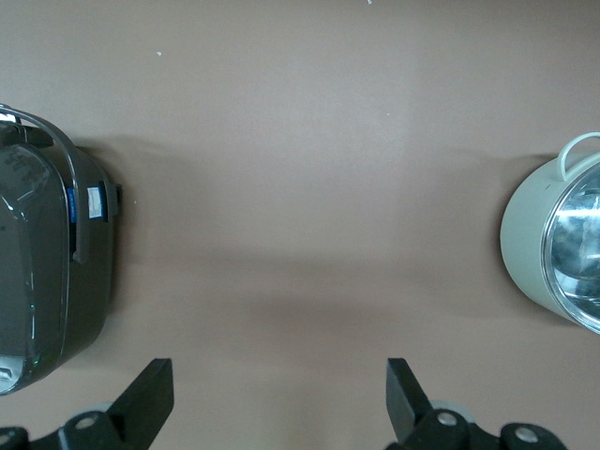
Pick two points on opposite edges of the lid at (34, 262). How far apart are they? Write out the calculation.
Actual size ≈ 28.5 cm
Edges: (34, 148), (34, 366)
Size in pixels = 366 − 148 = 218 px
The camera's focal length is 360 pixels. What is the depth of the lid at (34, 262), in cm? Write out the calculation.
Distance = focal length × actual size ÷ size in pixels = 360 × 28.5 ÷ 218 = 47.1 cm
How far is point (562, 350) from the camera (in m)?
0.59
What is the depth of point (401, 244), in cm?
58.9
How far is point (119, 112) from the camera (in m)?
0.60
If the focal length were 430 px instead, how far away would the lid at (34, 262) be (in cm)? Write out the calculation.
Distance = focal length × actual size ÷ size in pixels = 430 × 28.5 ÷ 218 = 56.2 cm
